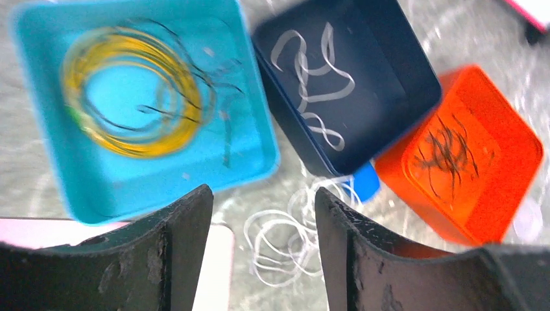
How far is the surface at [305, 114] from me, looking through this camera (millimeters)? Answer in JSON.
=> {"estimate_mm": 341}
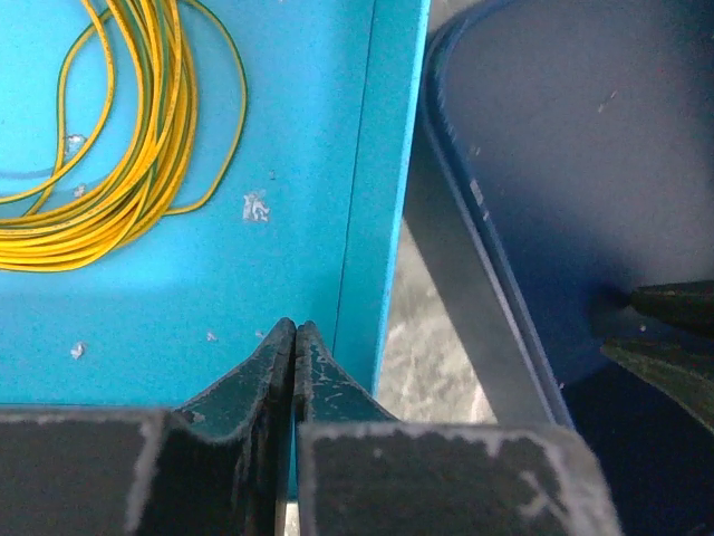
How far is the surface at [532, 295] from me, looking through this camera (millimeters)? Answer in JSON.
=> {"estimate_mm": 194}
